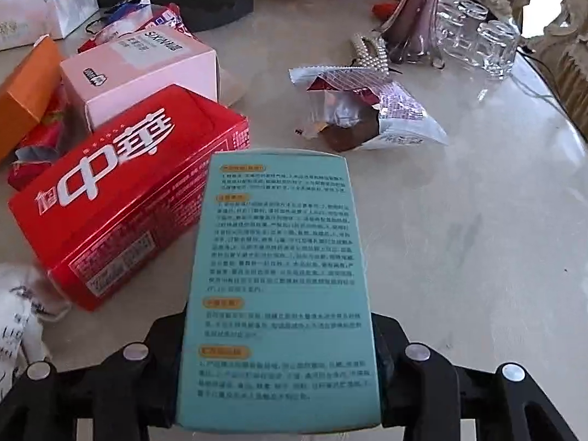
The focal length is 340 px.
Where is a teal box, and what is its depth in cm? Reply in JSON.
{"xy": [278, 342], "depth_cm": 7.3}
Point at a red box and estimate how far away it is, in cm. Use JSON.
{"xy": [114, 202], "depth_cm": 11.3}
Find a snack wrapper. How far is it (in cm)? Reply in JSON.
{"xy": [357, 108], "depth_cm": 15.9}
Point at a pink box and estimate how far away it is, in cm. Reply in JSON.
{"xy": [108, 78], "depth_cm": 14.2}
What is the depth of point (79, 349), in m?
0.109
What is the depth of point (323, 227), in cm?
9.5
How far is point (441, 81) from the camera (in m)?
0.257
